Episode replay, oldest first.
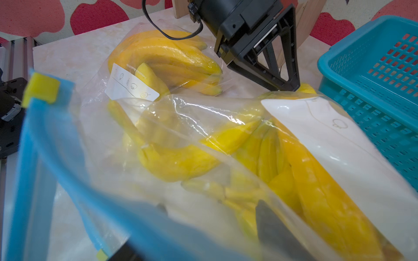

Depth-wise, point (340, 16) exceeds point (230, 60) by 0.24 m.
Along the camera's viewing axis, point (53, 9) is 0.45 m out.
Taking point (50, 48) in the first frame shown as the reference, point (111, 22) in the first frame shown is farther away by 0.12 m.
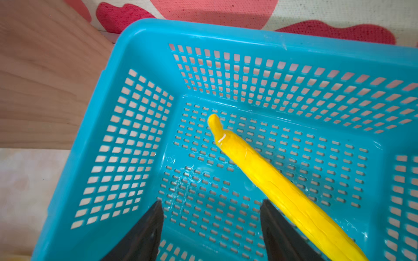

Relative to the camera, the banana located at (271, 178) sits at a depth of 0.16 m.
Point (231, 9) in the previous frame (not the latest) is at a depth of 0.14 m.
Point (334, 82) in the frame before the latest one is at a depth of 0.20 m.
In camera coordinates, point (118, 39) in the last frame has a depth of 0.14 m.
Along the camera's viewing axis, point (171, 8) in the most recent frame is 0.22 m out.
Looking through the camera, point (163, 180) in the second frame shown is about 0.22 m away.
